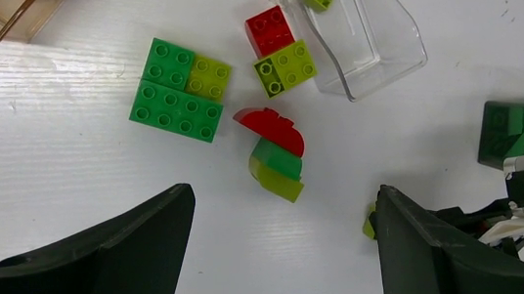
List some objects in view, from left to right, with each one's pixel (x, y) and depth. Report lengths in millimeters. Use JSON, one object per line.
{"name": "green toy block", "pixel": [156, 105], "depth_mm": 282}
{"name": "green toy block", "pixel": [167, 64], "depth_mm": 288}
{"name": "green toy block", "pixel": [208, 78], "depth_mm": 309}
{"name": "red toy block", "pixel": [267, 123], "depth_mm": 320}
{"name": "red toy block", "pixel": [268, 32], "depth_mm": 317}
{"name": "green toy block", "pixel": [268, 152], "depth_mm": 322}
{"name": "lime green toy block", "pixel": [269, 179], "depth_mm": 328}
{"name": "lime green toy block", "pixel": [271, 82], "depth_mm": 305}
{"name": "green toy block", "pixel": [293, 64], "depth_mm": 311}

